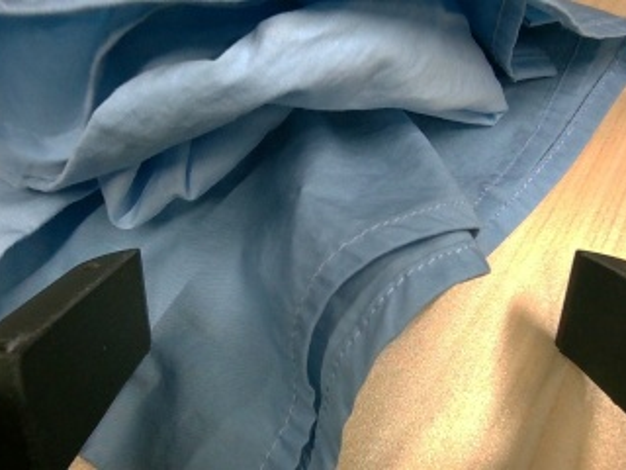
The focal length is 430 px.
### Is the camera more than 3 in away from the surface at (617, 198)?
yes

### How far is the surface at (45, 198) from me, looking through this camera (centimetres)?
8 cm

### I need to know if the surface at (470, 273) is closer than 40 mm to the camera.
no

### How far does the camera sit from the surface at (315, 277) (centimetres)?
7 cm

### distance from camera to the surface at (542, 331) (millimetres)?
96 mm

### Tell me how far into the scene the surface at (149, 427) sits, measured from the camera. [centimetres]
8 cm

